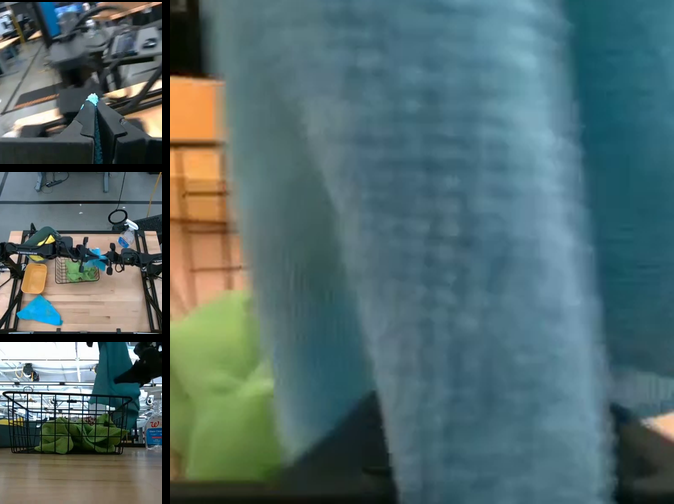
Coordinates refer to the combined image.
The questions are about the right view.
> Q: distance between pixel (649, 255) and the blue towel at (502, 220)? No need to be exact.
31 millimeters
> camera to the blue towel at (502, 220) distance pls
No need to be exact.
63 millimeters
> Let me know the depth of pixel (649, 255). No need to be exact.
82 millimeters
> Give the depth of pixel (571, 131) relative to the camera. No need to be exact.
74 millimeters
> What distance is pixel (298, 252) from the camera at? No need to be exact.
98 millimeters
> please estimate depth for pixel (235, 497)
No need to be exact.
34 millimeters
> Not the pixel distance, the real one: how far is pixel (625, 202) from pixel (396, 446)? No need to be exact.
47 millimeters
